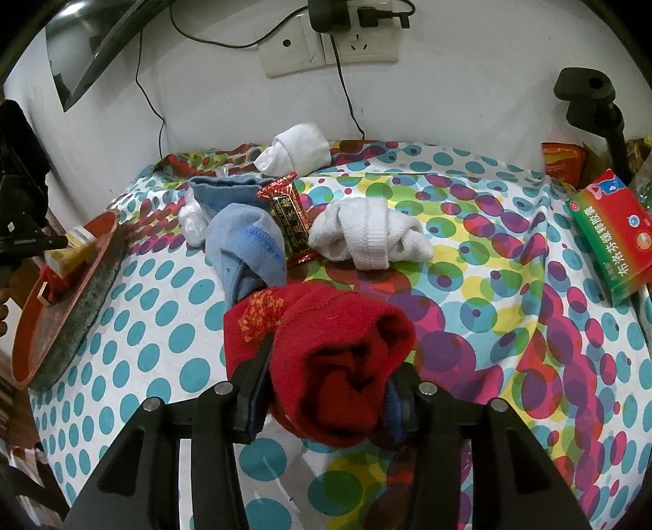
The distance from the camera to the fuzzy red sock located at (346, 359) is 8.1 cm.
Along the camera's viewing axis, the surface at (227, 195) is 16.7 cm out.
From the fuzzy red sock located at (346, 359) to the dotted cloth located at (162, 326) it is 15.7 cm.
Seen from the camera, the dotted cloth located at (162, 326) lies at a depth of 16.3 cm.
The real-world distance between the surface at (227, 195) and the surface at (494, 334) is approximately 19.6 cm.
The surface at (255, 474) appears at a camera distance of 9.2 cm.
Along the camera's viewing axis, the surface at (376, 133) is 27.6 cm out.
